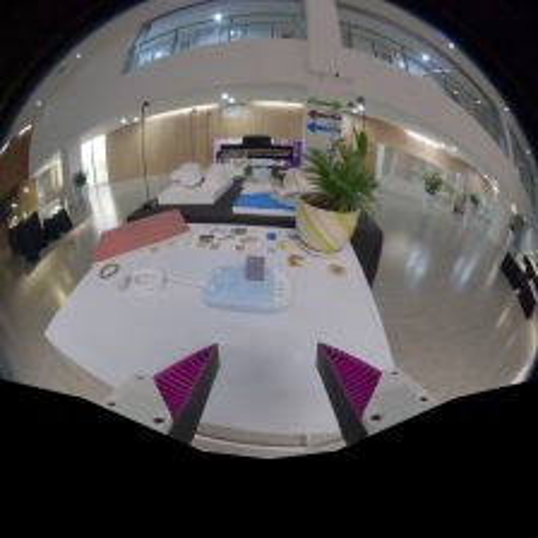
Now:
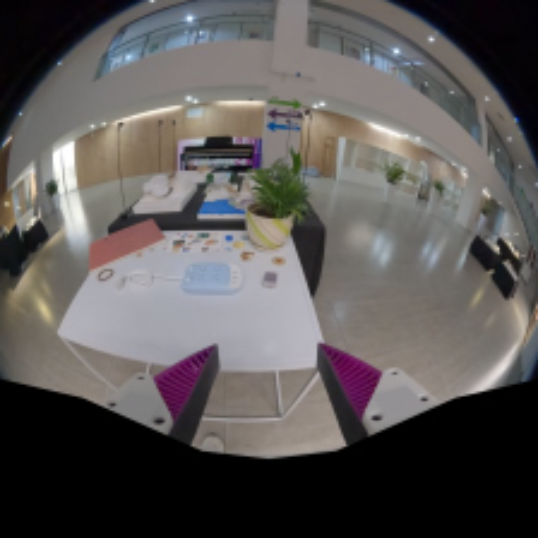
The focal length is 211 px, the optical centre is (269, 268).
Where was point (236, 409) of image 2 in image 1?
[257, 434]
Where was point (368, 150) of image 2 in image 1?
[407, 158]
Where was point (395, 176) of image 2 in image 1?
[434, 187]
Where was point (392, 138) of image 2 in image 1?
[429, 147]
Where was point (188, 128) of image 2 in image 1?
[225, 127]
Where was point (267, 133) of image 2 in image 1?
[307, 134]
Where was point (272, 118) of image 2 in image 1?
[312, 119]
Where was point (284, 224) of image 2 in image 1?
[348, 221]
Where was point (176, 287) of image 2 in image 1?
[196, 296]
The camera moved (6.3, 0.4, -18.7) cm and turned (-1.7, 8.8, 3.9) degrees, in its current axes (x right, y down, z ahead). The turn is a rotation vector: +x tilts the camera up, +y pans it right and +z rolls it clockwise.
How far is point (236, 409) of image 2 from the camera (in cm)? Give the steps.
Same point in image 1: (257, 434)
Lens distortion: too large to triangulate
Depth ~ 100.6 cm
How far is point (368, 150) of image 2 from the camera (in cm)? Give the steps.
Same point in image 1: (407, 158)
Lens distortion: too large to triangulate
Depth ~ 501.7 cm
